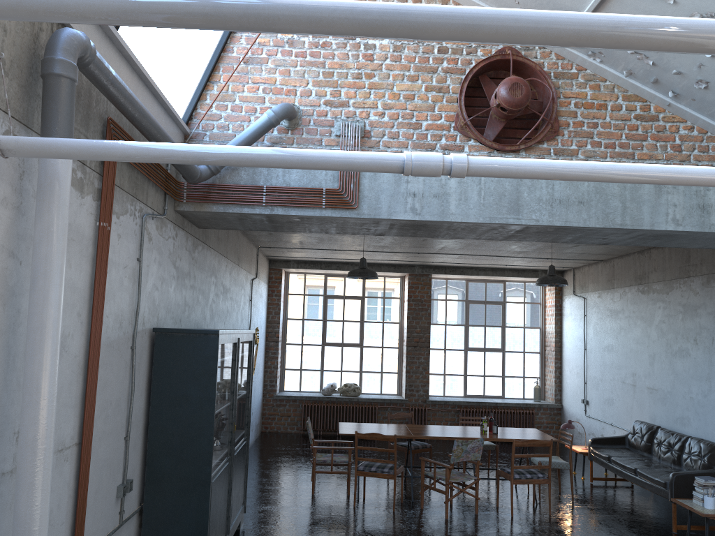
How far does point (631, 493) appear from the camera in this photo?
9.51m

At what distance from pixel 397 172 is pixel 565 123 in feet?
13.4

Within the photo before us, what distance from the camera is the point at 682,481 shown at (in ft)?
25.0

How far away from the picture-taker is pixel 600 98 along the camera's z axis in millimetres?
6323

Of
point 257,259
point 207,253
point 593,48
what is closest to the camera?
point 593,48

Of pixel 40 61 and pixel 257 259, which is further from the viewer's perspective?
pixel 257 259

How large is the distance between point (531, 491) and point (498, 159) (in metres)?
7.87

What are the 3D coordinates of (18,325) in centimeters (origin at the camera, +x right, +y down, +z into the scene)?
(-172, 29, 314)

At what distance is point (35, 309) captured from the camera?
115 inches

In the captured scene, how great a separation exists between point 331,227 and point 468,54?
227 cm

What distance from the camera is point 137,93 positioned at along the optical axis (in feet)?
15.4

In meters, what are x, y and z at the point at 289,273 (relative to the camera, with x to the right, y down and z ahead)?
(-1.65, 0.13, 15.05)

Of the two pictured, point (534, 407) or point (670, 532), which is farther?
point (534, 407)

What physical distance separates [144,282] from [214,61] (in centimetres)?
242

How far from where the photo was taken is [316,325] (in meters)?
15.0

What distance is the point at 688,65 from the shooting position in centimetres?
558

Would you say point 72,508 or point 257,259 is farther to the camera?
point 257,259

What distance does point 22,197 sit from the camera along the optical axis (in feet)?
10.3

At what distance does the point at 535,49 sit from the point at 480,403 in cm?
940

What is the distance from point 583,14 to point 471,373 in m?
14.0

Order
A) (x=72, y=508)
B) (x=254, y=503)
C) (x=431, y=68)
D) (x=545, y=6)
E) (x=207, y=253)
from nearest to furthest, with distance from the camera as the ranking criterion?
(x=72, y=508) → (x=545, y=6) → (x=431, y=68) → (x=207, y=253) → (x=254, y=503)

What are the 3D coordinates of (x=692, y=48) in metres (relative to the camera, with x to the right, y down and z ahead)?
(0.85, -0.56, 1.57)

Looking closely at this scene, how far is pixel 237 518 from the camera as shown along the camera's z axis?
6.90 meters
